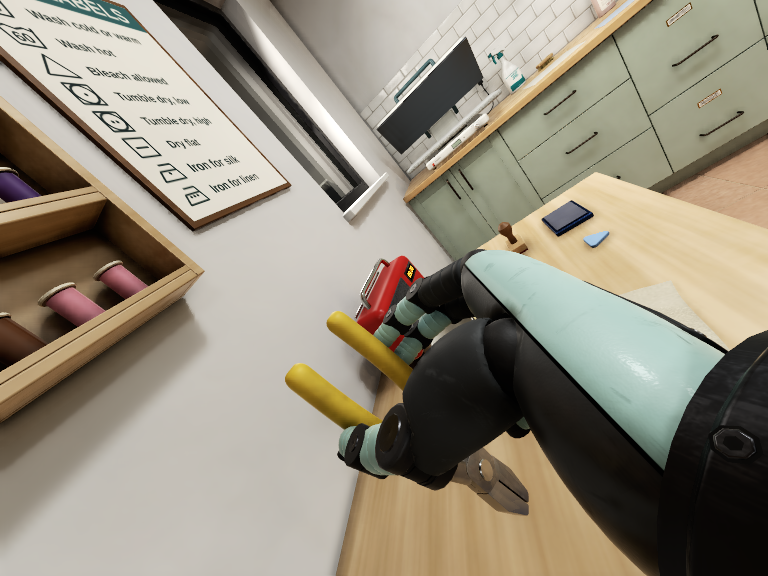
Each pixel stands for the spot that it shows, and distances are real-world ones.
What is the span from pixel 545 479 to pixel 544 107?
66.24 inches

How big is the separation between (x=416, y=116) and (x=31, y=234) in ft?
5.92

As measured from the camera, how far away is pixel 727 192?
4.264 ft

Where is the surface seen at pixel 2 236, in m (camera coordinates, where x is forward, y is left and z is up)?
(0.272, 0.364, 0.049)

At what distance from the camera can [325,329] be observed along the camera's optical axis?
62.2cm

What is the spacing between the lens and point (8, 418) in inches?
9.93

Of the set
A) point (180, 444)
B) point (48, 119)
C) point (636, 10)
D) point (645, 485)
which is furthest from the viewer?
point (636, 10)

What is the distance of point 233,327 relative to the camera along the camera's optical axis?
1.511 feet

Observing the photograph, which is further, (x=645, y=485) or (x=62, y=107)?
(x=62, y=107)

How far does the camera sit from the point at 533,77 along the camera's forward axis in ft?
5.53

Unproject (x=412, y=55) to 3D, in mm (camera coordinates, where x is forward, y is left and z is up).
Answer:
(1870, -187, 1524)

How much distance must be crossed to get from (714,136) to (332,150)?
73.69 inches

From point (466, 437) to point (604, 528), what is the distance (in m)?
0.03

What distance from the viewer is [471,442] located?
0.08m

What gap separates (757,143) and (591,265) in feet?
6.07

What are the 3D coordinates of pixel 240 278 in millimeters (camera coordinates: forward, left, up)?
(522, 262, 17)

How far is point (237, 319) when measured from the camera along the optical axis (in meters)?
0.47

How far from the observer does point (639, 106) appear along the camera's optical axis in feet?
4.44

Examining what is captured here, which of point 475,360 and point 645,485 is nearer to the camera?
point 645,485

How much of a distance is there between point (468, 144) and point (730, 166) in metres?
1.26

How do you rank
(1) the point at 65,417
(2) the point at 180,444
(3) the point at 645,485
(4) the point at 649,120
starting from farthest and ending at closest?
1. (4) the point at 649,120
2. (2) the point at 180,444
3. (1) the point at 65,417
4. (3) the point at 645,485

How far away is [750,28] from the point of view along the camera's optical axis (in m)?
1.17

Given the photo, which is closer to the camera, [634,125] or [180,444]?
[180,444]
